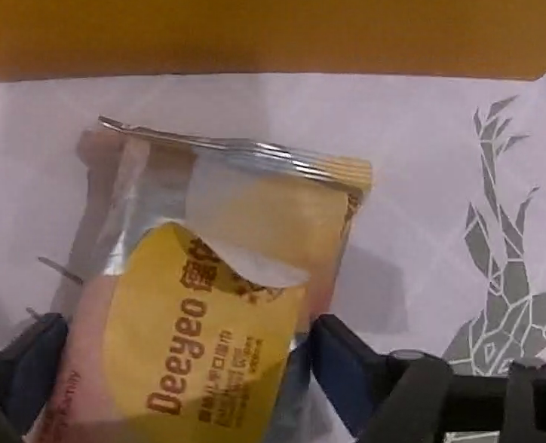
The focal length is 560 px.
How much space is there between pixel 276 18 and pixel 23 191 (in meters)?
0.102

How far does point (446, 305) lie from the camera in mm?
186

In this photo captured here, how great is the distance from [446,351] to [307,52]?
116 mm

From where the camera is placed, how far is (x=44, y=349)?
121mm

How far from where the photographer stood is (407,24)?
0.189 meters

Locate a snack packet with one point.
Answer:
(208, 288)

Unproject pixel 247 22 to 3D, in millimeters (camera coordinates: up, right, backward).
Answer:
(66, -7, -178)

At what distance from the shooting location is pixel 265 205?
14.4 cm

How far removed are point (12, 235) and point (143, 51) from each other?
0.077 meters

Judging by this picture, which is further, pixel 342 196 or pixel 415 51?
pixel 415 51

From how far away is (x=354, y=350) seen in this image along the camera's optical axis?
119 mm

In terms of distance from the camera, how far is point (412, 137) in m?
0.208

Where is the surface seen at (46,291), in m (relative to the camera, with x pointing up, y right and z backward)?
(-0.022, -0.069, -0.163)

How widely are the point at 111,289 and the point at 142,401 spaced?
0.029 meters

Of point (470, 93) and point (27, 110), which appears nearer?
point (27, 110)

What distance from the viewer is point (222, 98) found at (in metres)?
0.200

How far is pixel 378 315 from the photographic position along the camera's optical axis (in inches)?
7.11

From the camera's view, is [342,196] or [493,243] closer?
[342,196]
